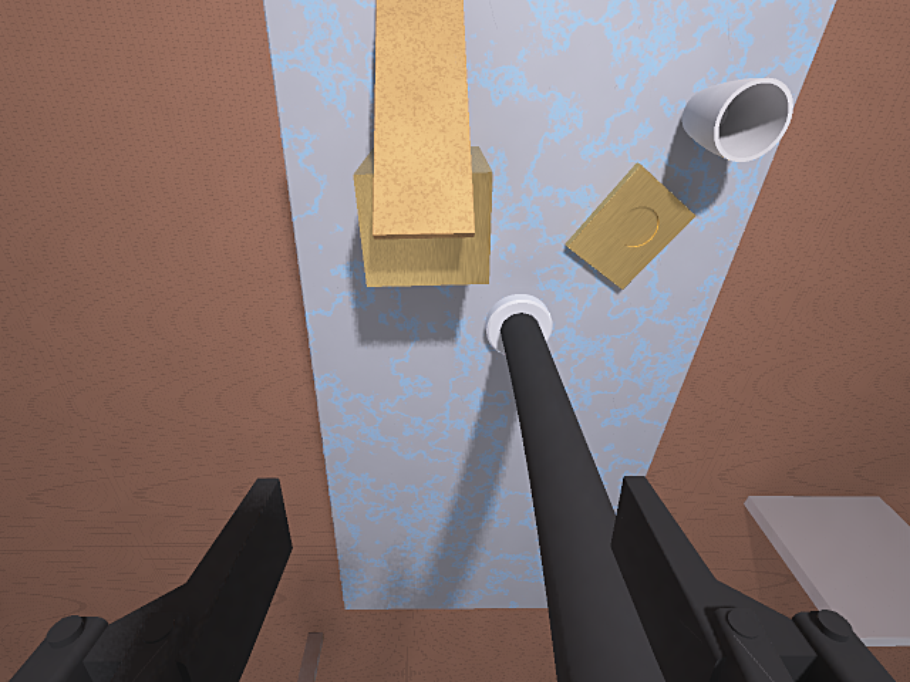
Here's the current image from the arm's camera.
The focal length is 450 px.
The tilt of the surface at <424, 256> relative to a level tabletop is 0°.
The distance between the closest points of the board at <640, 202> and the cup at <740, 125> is 5cm.
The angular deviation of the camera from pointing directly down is 32°.
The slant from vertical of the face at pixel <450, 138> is 44°.
